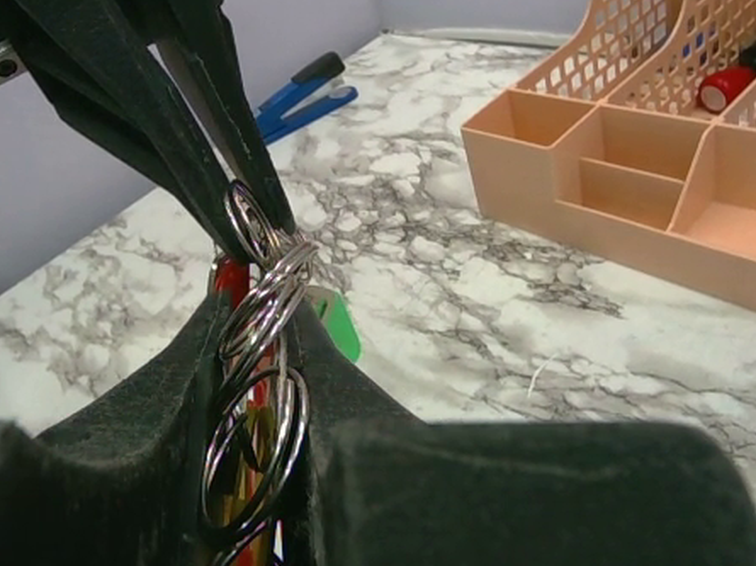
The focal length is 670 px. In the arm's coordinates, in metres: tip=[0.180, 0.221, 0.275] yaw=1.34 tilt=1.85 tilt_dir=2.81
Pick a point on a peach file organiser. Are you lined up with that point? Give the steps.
Peach file organiser: at (595, 155)
Where the gripper would land if lowered straight down: (256, 307)
Offset right in the image: about 0.188 m
Offset up in the image: about 0.326 m
Image right, in the arm's axes = (cos(yaw), sin(yaw)) = (cos(1.34), sin(1.34)) = (0.229, 0.973)
Image up, in the arm's axes = (-sin(yaw), cos(yaw)) = (-0.973, 0.229)
Move = offset right * image right + offset up * image up = 0.188 * (0.229, 0.973) + 0.326 * (-0.973, 0.229) = (-0.274, 0.258) m
Target = tip + move = (0.180, 0.221) + (-0.274, 0.258) = (-0.094, 0.479) m
Length of the move = sqrt((-0.274)^2 + 0.258^2) = 0.376 m
Lined up (within 0.02 m)? 0.376 >= 0.02, so no
